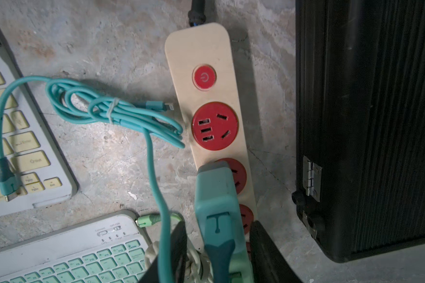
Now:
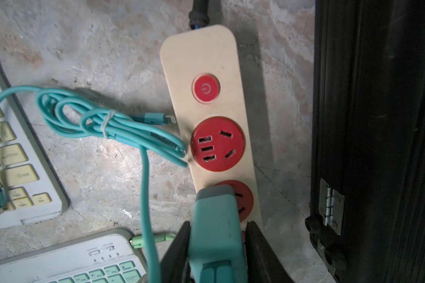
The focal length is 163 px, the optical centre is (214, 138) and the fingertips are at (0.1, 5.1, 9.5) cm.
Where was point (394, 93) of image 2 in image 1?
[353, 77]
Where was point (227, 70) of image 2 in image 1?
[222, 61]
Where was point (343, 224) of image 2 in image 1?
[321, 192]
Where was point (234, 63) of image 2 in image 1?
[227, 55]
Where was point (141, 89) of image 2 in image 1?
[145, 80]
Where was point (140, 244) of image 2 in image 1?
[145, 222]
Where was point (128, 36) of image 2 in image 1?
[133, 32]
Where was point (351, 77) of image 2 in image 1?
[323, 67]
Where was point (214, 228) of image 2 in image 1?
[213, 191]
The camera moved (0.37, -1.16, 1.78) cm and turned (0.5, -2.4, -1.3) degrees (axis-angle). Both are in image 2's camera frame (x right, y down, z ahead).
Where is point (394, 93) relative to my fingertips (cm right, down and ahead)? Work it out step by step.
Match in image 1: (353, 77)
Lens distortion: small
With the camera's turn undone = (353, 77) rotated by (-0.5, 2.4, 1.3) degrees = (366, 80)
Disparity in x = 366 − 394 = -28 px
Pixels from centre = 366 − 214 = 152 px
Depth = (focal length × move right − pixels from centre × move ahead) / disparity = (163 × 0.37 − 152 × 1.78) / (-28) = (60.31 − 270.56) / (-28) = -210.25 / (-28) = 7.5 cm
Right of the camera = (x − centre x) × depth / focal length = (394 − 214) × 7.5 / 163 = 8.3 cm
Down from the camera = (y − centre y) × depth / focal length = (93 − 138) × 7.5 / 163 = -2.1 cm
Offset = (right, down, depth) − fingertips = (8.3, -2.1, 7.5) − (0.1, 5.1, 9.5) = (8.2, -7.2, -2.0) cm
Is that point where the fingertips would close? no
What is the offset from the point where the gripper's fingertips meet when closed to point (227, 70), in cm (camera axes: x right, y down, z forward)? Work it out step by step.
Match in image 1: (222, 61)
Lens distortion: small
With the camera's turn undone = (222, 61) rotated by (-0.5, 2.4, 1.3) degrees = (231, 63)
Disparity in y = 63 − 70 = -7 px, too small to triangulate
Depth by eye ≈ 10.1 cm
Right of the camera ≈ 0.8 cm
Down from the camera ≈ -4.0 cm
Offset = (right, down, depth) − fingertips = (0.8, -4.0, 10.1) − (0.1, 5.1, 9.5) = (0.7, -9.1, 0.6) cm
Is that point where the fingertips would close? no
